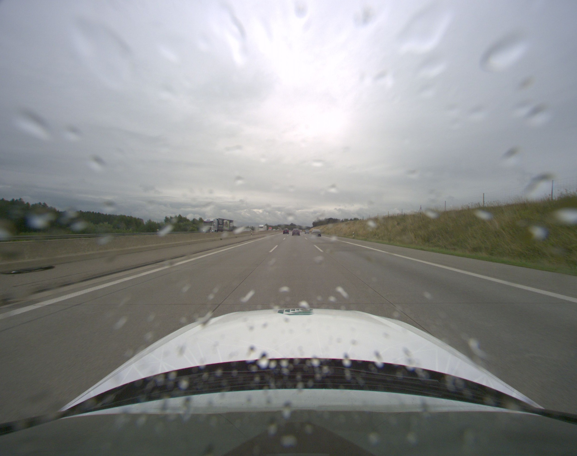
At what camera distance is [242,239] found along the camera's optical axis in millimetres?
30744

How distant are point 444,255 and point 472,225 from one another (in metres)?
8.97

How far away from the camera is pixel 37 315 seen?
3937 mm

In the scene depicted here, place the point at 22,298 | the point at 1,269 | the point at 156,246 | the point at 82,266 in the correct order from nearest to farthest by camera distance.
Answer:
the point at 22,298 → the point at 1,269 → the point at 82,266 → the point at 156,246

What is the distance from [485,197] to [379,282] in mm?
20271

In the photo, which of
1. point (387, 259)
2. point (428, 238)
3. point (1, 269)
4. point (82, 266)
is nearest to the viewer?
point (1, 269)

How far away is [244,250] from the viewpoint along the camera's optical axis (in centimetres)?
1575

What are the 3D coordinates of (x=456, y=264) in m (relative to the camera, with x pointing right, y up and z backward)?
(6.59, -1.51, -8.68)

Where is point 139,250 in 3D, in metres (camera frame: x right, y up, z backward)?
(-8.55, -1.33, -12.10)

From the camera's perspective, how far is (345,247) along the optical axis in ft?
56.9

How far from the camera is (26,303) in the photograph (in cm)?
460

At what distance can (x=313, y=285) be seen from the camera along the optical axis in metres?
5.70

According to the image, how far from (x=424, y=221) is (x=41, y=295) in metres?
28.6

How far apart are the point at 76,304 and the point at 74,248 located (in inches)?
237

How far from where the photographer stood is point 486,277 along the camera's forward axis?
649cm

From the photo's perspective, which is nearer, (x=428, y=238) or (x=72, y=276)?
(x=72, y=276)

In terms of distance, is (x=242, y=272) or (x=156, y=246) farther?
(x=156, y=246)

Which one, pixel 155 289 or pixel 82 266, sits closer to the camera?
pixel 155 289

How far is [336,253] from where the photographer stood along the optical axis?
13.3 m

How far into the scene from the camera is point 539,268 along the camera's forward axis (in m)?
7.74

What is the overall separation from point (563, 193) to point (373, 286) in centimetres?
1734

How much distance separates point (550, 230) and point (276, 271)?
15.0 metres

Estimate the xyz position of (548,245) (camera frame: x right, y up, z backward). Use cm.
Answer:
(1286, -94, -1085)
